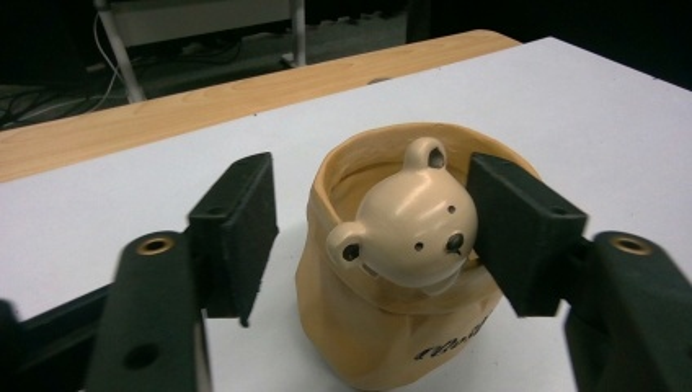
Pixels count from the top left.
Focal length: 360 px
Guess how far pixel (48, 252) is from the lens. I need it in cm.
18.1cm.

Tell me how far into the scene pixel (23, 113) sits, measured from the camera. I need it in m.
1.386m.

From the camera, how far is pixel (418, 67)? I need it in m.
0.398m.

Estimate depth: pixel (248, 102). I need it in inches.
12.9in.

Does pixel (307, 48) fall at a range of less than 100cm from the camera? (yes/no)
No.

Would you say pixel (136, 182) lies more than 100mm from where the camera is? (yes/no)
Yes.

